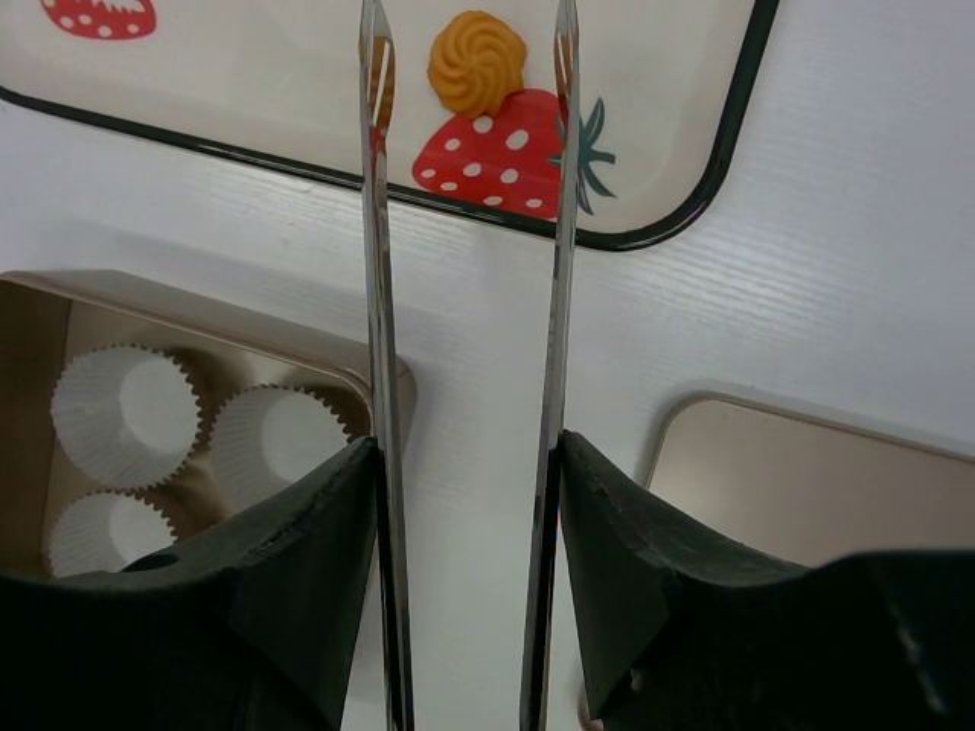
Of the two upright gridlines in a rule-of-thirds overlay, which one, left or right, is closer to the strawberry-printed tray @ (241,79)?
left

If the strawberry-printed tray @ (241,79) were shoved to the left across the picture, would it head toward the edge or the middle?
the edge

